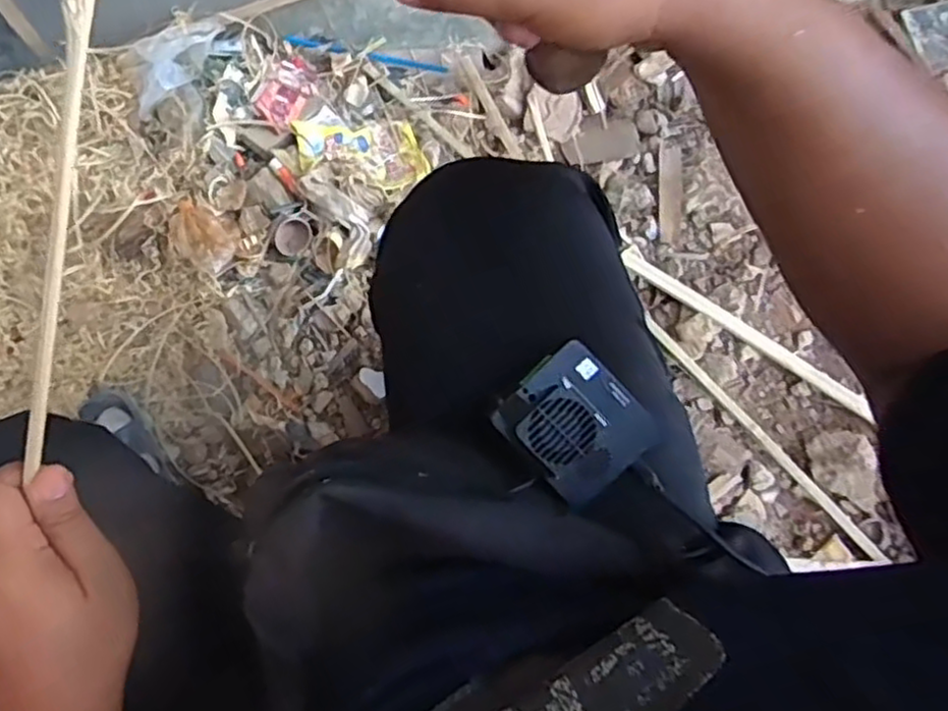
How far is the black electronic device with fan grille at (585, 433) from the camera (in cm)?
43.1
